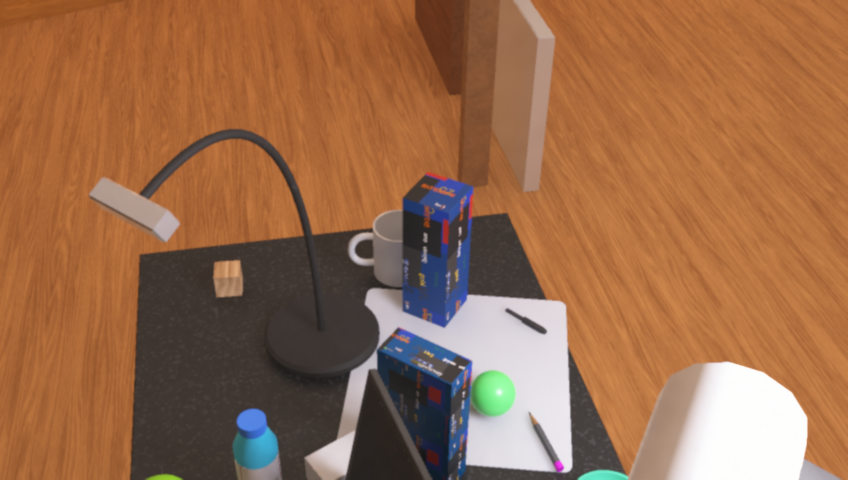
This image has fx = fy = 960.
**Question:** How far is the surface at (x=484, y=386) from where the picture was taken? A rough figure will do.
**Answer:** Roughly 115 centimetres.

**Question:** Of the two, the bottle at (x=256, y=448) and the surface at (x=795, y=168), which is closest to the camera?
**Answer:** I'd say the bottle at (x=256, y=448).

**Question:** How far is it from the surface at (x=379, y=381) over to the bottle at (x=256, y=448)? A rough figure will do.
**Answer:** That's roughly 16 centimetres.

